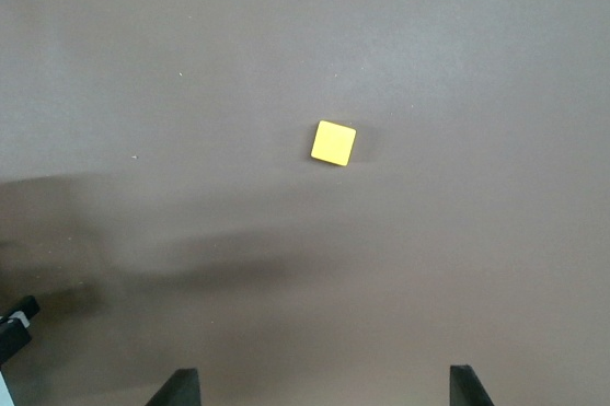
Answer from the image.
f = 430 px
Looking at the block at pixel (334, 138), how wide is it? around 5 centimeters
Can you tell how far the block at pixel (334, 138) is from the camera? around 58 centimeters
